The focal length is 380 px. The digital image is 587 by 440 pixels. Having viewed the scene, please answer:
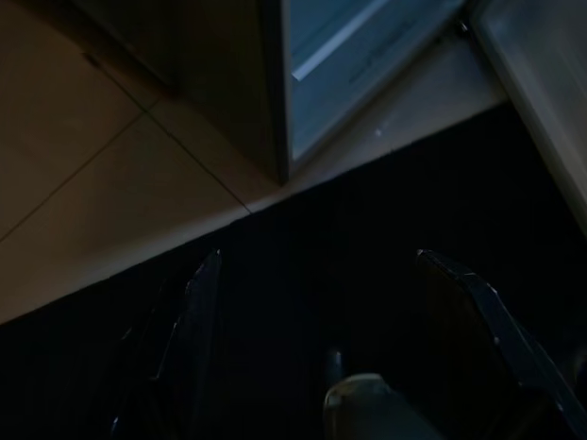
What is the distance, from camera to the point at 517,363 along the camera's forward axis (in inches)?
2.55

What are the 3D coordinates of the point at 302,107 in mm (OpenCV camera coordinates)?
(13, -153, 510)

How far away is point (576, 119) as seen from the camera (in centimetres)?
57.6

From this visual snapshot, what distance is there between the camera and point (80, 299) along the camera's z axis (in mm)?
647

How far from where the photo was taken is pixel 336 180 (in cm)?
67.3

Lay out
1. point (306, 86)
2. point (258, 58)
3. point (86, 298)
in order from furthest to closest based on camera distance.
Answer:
point (86, 298)
point (306, 86)
point (258, 58)

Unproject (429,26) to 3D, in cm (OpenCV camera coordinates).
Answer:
(23.7, -33.4, 64.3)

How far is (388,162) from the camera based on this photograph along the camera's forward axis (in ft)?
2.226

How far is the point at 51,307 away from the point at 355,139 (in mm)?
617

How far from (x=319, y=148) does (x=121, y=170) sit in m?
0.381

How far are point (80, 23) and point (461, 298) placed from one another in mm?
568

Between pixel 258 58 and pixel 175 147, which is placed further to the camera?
pixel 175 147

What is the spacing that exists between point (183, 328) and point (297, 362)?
56.0 cm

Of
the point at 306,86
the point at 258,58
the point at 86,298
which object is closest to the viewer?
the point at 258,58

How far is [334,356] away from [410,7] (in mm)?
539

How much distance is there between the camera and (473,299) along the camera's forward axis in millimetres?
77

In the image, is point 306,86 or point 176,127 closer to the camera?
point 306,86

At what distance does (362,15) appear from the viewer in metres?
0.432

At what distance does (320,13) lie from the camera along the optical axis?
43.1 cm

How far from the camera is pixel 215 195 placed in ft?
2.227

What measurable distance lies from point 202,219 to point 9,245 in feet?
1.212

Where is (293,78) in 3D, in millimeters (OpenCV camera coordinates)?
(0, -157, 416)

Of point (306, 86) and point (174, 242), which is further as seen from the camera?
point (174, 242)
